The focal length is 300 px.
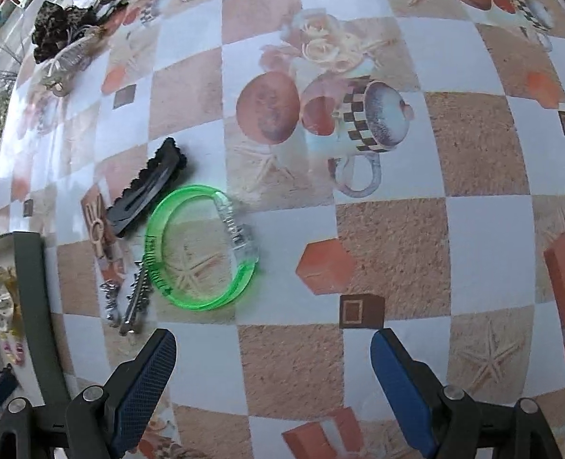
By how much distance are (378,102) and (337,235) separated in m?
0.085

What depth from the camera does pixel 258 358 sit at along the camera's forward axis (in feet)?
0.553

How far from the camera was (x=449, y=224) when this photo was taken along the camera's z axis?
0.146 m

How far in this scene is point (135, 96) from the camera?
20.7 cm

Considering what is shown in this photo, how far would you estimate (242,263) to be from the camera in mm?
161

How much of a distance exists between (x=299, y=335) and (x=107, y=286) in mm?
156

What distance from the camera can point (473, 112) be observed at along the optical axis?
14.3 centimetres

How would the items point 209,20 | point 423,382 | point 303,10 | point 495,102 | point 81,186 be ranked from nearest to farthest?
point 423,382 < point 495,102 < point 303,10 < point 209,20 < point 81,186

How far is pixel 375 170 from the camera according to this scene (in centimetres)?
15.8

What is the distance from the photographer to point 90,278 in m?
0.209

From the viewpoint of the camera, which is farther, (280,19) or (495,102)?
(280,19)

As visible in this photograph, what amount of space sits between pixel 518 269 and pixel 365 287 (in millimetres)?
98

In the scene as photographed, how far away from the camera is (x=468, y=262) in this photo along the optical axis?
0.464 ft

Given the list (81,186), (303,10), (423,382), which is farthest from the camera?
(81,186)

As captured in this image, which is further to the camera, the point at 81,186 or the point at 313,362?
the point at 81,186

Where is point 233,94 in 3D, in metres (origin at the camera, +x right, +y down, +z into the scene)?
(-0.033, -0.092, 0.183)

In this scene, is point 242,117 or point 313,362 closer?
point 313,362

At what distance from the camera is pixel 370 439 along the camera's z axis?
5.78 inches

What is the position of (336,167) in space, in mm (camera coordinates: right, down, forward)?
(31, -36, 164)

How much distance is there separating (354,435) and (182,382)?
126 mm

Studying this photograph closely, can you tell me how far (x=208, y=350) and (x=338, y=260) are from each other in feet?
0.336

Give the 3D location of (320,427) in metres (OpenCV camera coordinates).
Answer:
(0.026, 0.125, 0.156)

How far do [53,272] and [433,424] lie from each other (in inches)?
12.38
